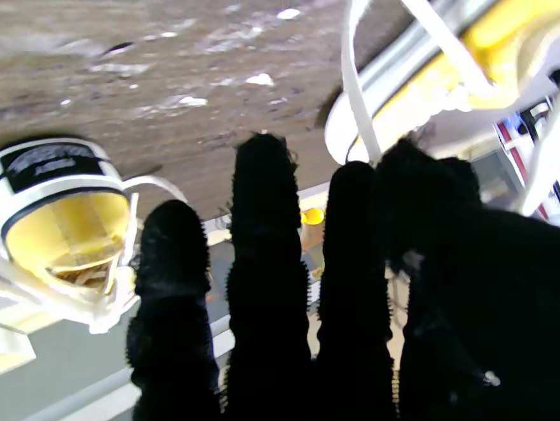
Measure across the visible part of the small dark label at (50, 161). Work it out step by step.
Actual span: about 1.7 cm
Endpoints: (46, 144), (54, 177)
Span in pixels = sqrt((54 - 46)^2 + (177 - 144)^2) = 34 px
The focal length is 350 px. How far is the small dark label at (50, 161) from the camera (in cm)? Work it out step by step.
Distance = focal length * actual span / span in pixels = 350 * 1.7 / 34 = 17.5 cm
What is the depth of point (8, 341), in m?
0.376
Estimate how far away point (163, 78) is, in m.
0.164
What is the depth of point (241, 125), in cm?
24.9
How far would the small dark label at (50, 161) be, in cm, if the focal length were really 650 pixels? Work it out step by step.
Distance = focal length * actual span / span in pixels = 650 * 1.7 / 34 = 32.5 cm
